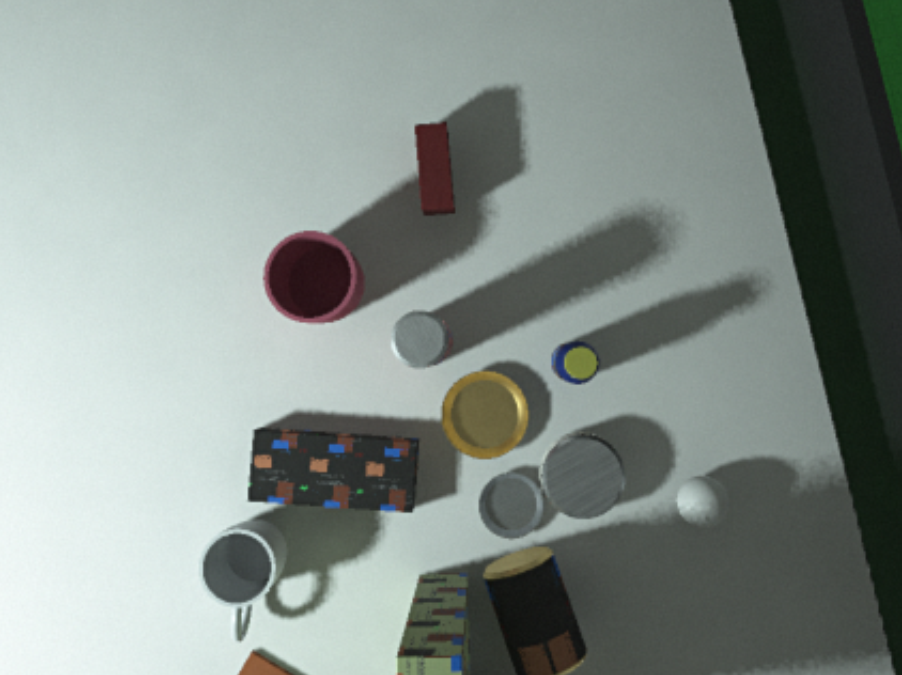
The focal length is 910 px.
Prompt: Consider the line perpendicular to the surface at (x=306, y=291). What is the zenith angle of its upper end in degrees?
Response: 1

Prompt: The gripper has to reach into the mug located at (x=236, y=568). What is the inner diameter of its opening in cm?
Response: 7

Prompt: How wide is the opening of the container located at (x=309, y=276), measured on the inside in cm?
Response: 8

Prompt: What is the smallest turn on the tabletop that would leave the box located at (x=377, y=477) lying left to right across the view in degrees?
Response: 4

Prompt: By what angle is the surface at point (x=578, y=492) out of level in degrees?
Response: 0

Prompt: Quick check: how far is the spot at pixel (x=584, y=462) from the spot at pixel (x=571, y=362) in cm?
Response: 12

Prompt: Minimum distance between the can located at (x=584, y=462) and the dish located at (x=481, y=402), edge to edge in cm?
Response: 3

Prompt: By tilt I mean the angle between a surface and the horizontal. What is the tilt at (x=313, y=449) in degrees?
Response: 0

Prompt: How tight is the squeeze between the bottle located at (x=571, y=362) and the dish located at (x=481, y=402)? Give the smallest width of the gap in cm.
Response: 4

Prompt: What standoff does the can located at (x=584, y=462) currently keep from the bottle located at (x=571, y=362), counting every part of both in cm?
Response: 5

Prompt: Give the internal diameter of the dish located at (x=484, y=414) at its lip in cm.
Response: 9

